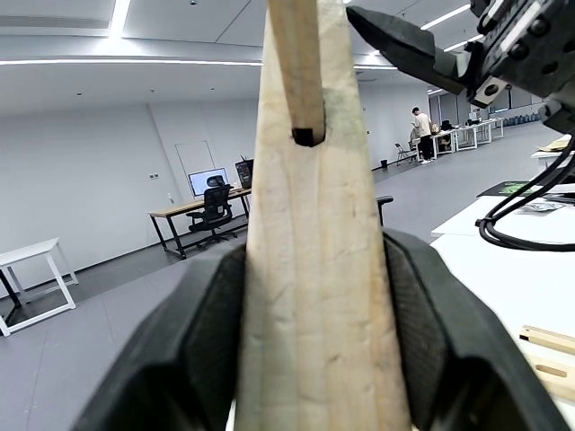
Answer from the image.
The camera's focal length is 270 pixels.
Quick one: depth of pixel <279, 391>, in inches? Approximately 2.6 inches.
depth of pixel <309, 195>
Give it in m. Maybe 0.081 metres.
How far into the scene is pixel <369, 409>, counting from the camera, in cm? Maybe 6.3 centimetres.
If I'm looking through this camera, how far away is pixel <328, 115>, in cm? The depth is 9.3 centimetres.
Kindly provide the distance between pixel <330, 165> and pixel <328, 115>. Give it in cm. That's roughly 2.1 centimetres.
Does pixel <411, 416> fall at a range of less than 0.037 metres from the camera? nope
